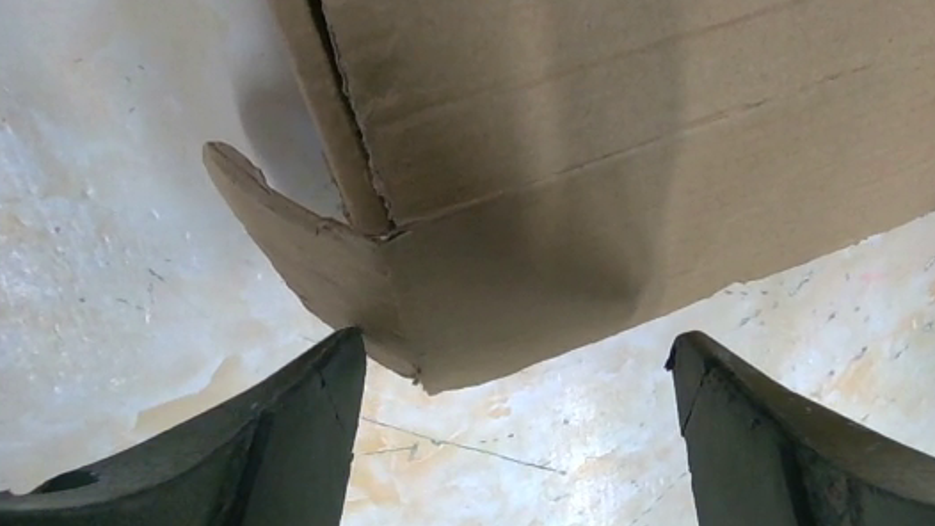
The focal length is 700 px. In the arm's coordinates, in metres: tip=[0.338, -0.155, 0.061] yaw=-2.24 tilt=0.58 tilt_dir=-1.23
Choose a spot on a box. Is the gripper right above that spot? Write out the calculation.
Box: at (623, 73)
Where the gripper would land: (527, 349)
Error right in the picture ≈ 0.012 m
Error up in the picture ≈ 0.059 m
Picture right, in the arm's axes = (cos(yaw), sin(yaw)) = (cos(-2.24), sin(-2.24)) = (-0.620, -0.784)
Picture up, in the arm's axes = (-sin(yaw), cos(yaw)) = (0.784, -0.620)
Move = error right · picture right + error up · picture up = 0.012 · (-0.620, -0.784) + 0.059 · (0.784, -0.620) = (0.039, -0.046) m
Goal = tip + move = (0.338, -0.155) + (0.039, -0.046) = (0.377, -0.201) m
Length of the move = √(0.039² + (-0.046)²) = 0.060 m
Lined up (within 0.02 m)? 0.060 ≥ 0.02, so no
